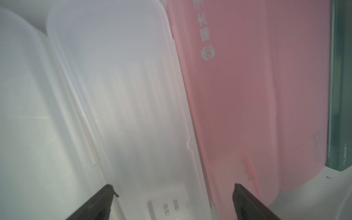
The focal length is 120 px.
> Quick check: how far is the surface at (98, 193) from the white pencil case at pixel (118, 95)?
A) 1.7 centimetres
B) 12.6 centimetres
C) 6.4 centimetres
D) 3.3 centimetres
C) 6.4 centimetres
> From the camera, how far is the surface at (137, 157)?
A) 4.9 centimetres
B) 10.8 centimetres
B) 10.8 centimetres
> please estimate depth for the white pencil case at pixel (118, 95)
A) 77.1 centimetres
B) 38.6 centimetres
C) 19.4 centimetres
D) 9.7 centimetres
D) 9.7 centimetres
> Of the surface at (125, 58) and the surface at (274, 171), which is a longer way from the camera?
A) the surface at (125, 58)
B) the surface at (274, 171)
B) the surface at (274, 171)
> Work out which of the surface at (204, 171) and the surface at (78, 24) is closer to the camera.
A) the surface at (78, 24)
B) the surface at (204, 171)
A) the surface at (78, 24)
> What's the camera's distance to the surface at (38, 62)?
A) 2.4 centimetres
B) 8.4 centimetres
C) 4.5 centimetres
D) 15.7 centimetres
B) 8.4 centimetres
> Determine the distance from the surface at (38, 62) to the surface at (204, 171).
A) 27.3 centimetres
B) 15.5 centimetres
B) 15.5 centimetres
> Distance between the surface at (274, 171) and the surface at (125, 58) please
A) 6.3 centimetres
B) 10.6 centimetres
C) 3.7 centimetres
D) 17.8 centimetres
D) 17.8 centimetres
